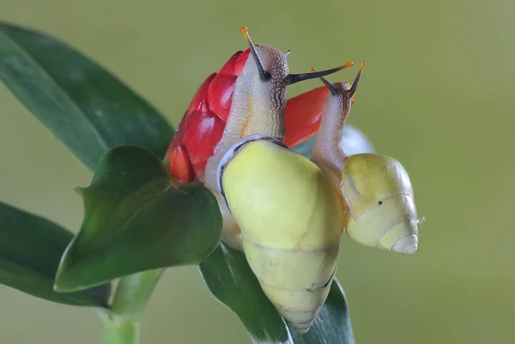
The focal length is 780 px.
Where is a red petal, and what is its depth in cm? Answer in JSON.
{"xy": [202, 138], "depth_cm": 18.9}
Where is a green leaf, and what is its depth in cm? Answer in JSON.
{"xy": [138, 222], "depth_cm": 16.6}
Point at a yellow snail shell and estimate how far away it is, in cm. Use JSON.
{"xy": [285, 224], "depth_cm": 16.7}
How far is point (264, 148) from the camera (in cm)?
17.1
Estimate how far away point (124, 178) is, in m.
0.18
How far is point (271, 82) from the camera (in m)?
0.18
